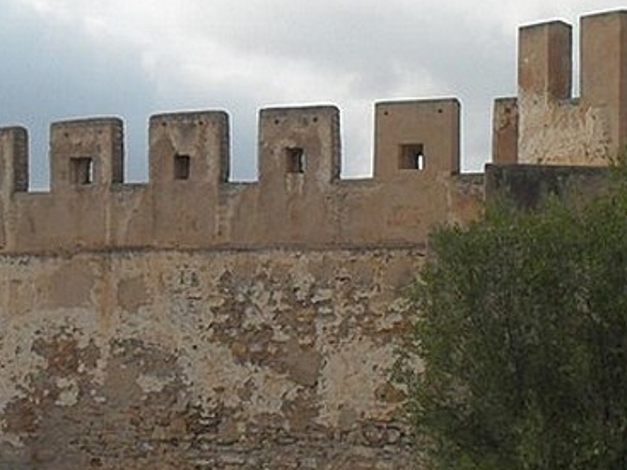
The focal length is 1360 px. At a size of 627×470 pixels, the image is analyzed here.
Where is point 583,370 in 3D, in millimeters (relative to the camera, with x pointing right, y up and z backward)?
(1896, -949, -9424)

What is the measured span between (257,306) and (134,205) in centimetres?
236

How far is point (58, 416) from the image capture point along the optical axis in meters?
16.5

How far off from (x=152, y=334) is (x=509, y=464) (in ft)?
23.9

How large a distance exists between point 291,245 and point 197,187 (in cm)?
171

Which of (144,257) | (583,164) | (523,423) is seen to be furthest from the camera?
(144,257)

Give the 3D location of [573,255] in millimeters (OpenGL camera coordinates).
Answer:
(1890, -149, -9781)

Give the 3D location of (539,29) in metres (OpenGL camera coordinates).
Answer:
(2.40, 2.18, -14.32)

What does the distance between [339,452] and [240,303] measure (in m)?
2.09

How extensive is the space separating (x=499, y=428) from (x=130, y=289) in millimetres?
7307

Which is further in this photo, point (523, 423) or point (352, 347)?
point (352, 347)

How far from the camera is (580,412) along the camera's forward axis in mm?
9591

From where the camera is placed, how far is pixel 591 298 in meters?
9.66

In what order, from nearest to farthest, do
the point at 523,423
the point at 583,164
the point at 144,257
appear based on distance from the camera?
1. the point at 523,423
2. the point at 583,164
3. the point at 144,257

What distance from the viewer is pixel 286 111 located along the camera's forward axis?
15662 millimetres

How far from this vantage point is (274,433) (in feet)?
49.0

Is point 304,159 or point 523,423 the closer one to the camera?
point 523,423

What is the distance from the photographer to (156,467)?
15628mm

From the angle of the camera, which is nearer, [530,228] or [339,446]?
[530,228]

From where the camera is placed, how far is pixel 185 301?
15.7 m

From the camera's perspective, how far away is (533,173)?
481 inches

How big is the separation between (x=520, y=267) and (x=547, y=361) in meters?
0.71

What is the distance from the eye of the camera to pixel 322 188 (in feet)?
50.6
